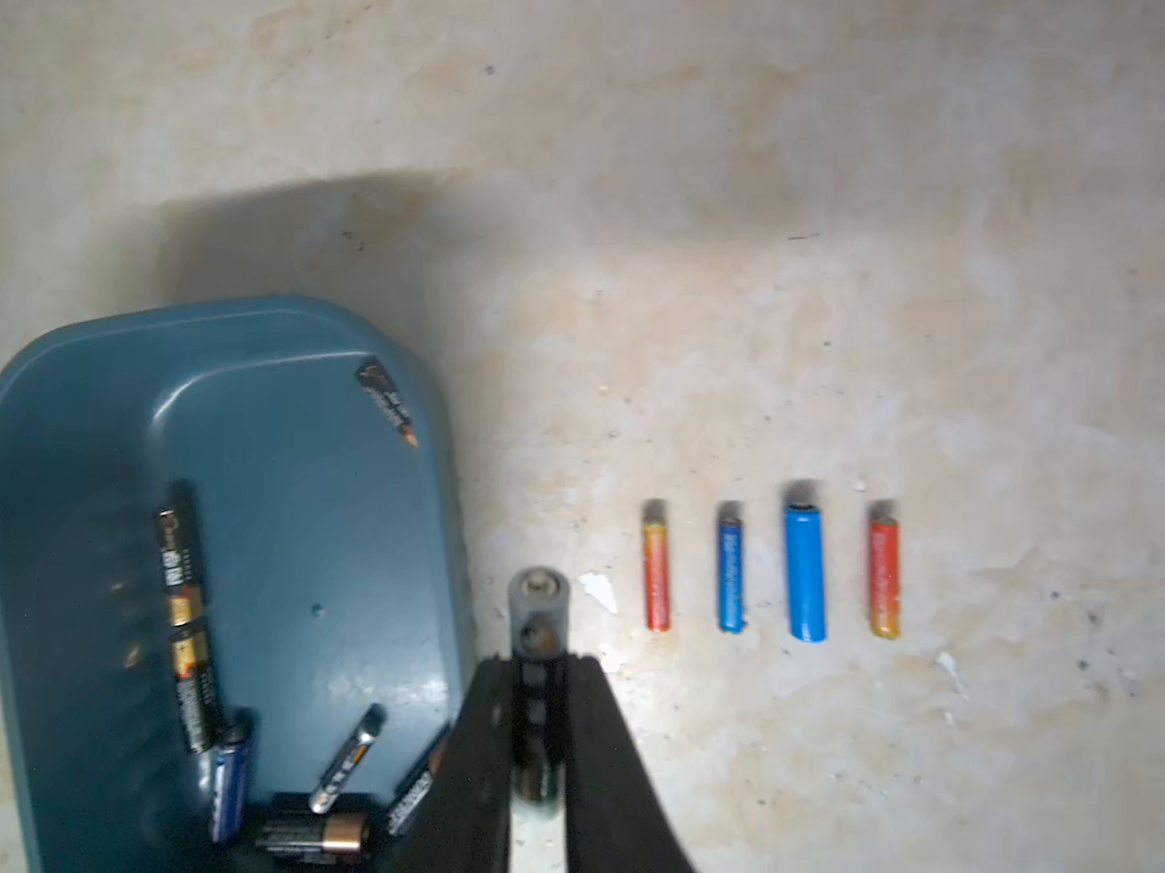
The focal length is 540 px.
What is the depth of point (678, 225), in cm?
22.2
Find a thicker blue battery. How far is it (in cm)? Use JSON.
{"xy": [805, 569], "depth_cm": 21.1}
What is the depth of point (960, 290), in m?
0.21
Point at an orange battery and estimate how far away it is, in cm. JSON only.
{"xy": [657, 569], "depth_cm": 21.9}
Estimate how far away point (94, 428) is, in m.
0.22
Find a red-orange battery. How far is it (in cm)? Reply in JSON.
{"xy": [883, 569], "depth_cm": 21.2}
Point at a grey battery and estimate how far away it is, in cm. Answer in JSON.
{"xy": [536, 593], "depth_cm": 8.7}
